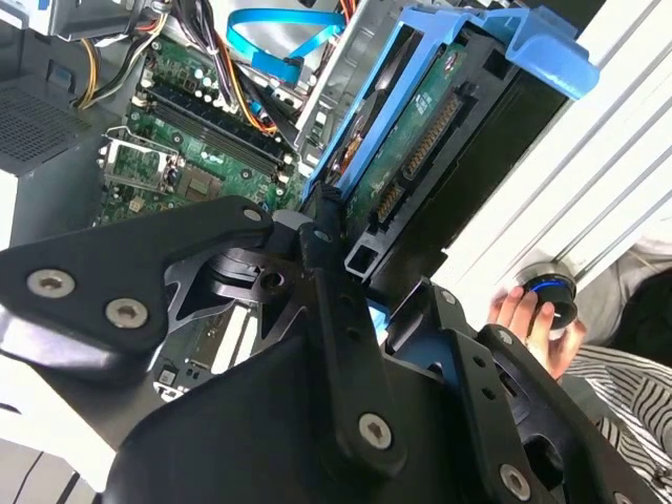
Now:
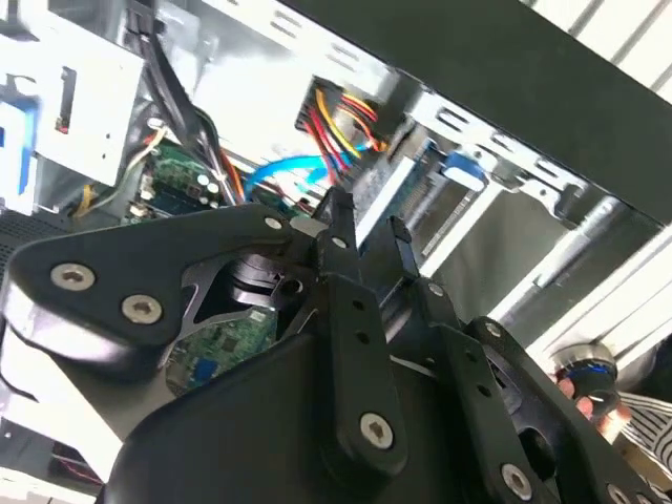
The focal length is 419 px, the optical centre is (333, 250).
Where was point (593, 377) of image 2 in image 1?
[553, 289]
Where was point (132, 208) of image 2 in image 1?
[133, 99]
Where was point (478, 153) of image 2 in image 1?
out of view
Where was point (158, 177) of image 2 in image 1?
[157, 72]
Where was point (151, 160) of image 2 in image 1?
[152, 53]
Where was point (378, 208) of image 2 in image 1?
[343, 44]
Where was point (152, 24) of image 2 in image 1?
out of view
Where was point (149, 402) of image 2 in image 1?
on the gripper
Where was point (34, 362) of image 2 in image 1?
on the gripper
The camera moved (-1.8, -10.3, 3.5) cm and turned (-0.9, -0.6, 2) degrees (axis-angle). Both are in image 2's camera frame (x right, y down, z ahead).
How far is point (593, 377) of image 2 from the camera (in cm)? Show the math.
In image 1: (553, 289)
Lens distortion: small
Corrected for the turn = (553, 289) rotated by (0.9, 0.6, -2) degrees = (559, 275)
Disparity in y = 275 - 377 = -102 px
Pixels from centre = 275 - 250 = 25 px
Depth = (focal length * move down - pixels from centre * move ahead) / disparity = (419 * (-10.3) - 25 * 3.5) / (-102) = (-4315.7 - 87.5) / (-102) = -4403.2 / (-102) = 43.2 cm
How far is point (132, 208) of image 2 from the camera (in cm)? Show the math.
In image 1: (133, 99)
Lens distortion: small
Corrected for the turn = (133, 99) rotated by (0.9, 0.6, -2) degrees = (132, 99)
Disparity in y = 99 - 208 = -109 px
Pixels from centre = 99 - 250 = -151 px
Depth = (focal length * move down - pixels from centre * move ahead) / disparity = (419 * (-10.3) - (-151) * 3.5) / (-109) = (-4315.7 - (-528.5)) / (-109) = -3787.2 / (-109) = 34.7 cm
